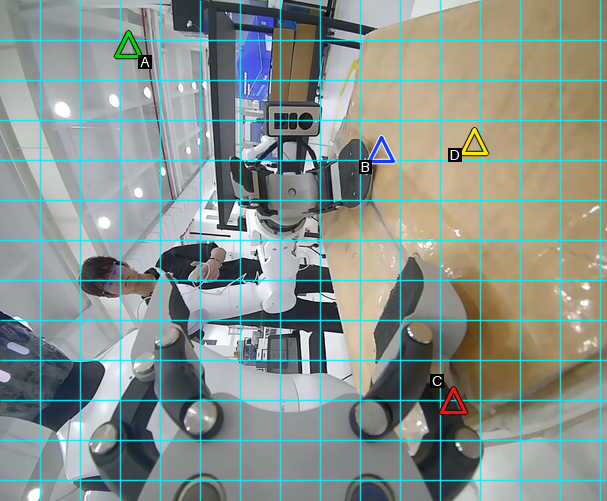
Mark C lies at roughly 74 mm from the camera.
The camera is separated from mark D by 101 mm.
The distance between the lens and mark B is 188 mm.
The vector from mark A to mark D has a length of 6570 mm.
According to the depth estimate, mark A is 4073 mm from the camera.
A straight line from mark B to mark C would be 177 mm long.
